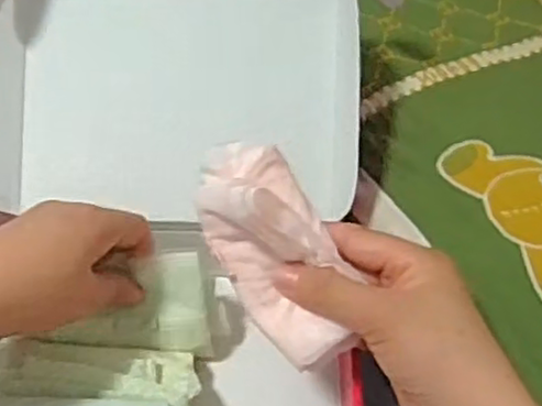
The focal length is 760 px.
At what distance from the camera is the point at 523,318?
384 mm

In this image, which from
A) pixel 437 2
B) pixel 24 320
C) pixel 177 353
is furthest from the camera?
pixel 437 2

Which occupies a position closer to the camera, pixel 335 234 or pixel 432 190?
pixel 335 234

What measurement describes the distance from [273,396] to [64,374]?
0.116m

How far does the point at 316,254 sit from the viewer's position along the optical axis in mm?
354

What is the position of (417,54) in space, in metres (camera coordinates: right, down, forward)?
(0.095, -0.096, 0.488)

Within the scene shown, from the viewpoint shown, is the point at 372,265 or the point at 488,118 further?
the point at 488,118

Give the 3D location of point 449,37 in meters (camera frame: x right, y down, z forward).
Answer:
(0.118, -0.109, 0.498)

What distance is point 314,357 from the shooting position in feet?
1.177

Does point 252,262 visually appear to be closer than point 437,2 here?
Yes

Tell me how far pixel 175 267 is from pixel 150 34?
14.6cm

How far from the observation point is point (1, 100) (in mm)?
447

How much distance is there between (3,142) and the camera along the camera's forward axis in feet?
1.475

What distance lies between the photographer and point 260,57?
0.461m

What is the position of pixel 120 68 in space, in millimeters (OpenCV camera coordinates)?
(-93, -83, 466)

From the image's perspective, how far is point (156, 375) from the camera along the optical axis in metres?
0.407

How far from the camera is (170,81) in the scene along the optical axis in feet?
1.540

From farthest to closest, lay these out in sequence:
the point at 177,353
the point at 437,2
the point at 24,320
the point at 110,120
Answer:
the point at 437,2, the point at 110,120, the point at 177,353, the point at 24,320

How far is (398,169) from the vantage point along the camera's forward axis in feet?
1.455

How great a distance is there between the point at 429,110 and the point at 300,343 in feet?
0.574

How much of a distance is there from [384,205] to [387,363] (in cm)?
12.4

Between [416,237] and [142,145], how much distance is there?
178mm

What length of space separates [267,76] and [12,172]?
0.537 ft
